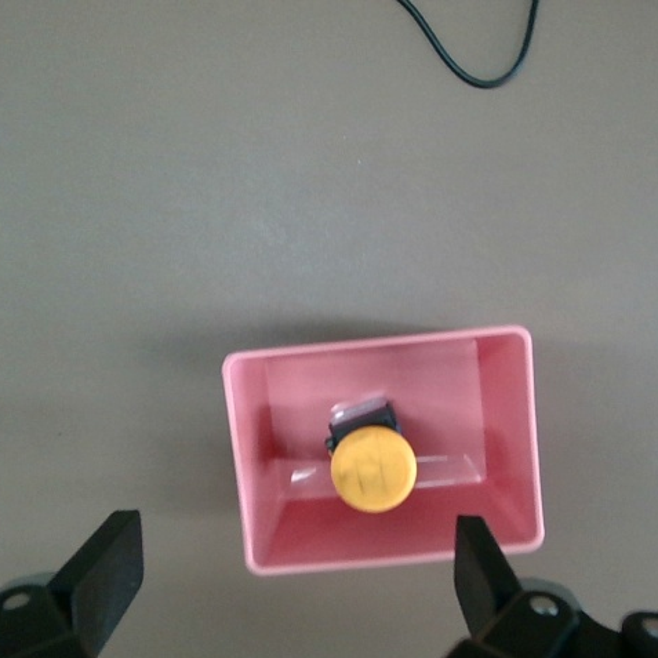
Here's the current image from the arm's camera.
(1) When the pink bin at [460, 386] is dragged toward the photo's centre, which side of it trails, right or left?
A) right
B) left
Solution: A)
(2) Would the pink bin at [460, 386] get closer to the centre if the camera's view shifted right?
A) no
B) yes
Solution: B)
